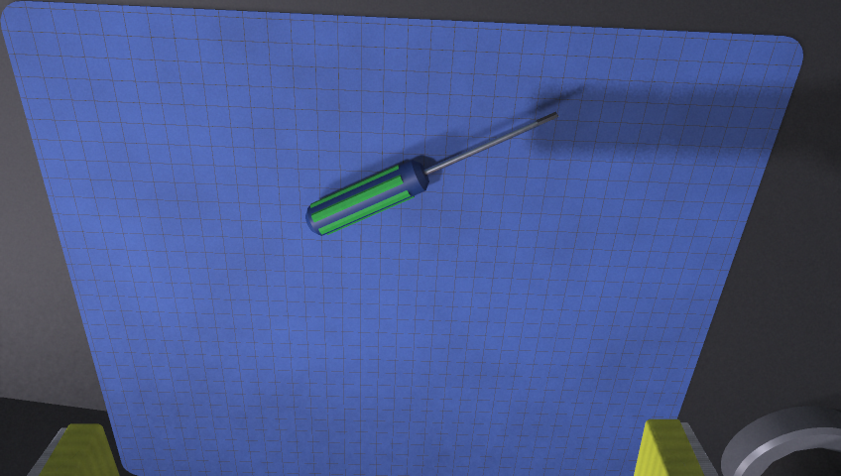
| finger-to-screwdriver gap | 0.20 m |
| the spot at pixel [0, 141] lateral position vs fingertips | left: 0.20 m |
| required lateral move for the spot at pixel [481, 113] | right |
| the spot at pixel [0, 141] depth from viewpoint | 0.33 m |
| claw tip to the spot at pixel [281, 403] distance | 0.30 m |
